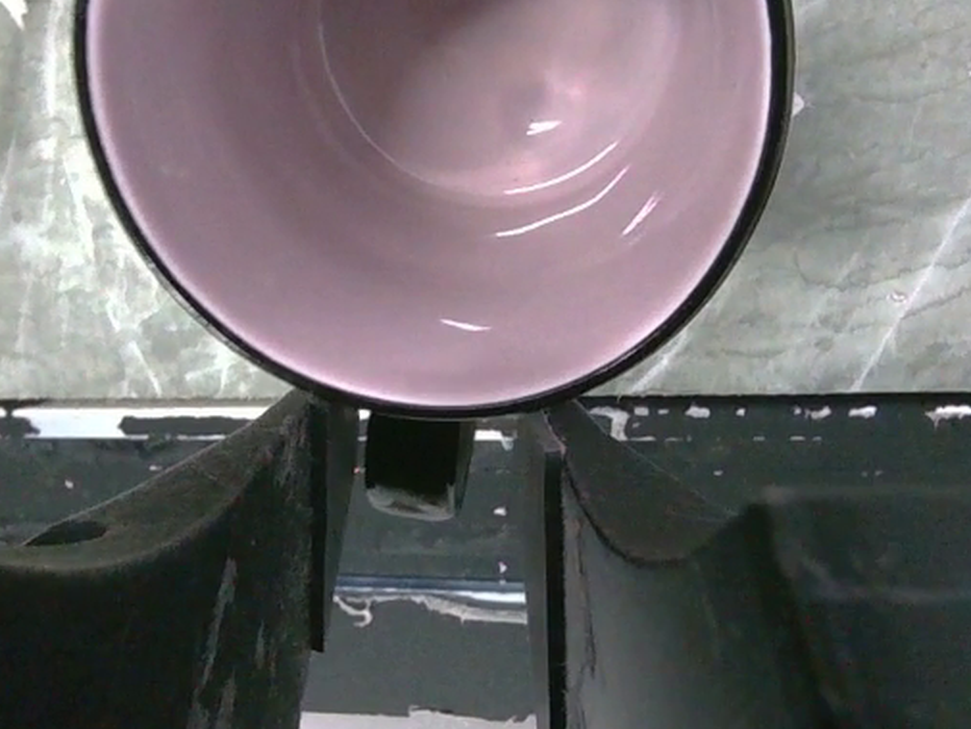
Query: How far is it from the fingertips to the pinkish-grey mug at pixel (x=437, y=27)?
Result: 6.4 cm
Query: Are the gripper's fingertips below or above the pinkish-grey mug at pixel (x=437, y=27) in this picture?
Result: below
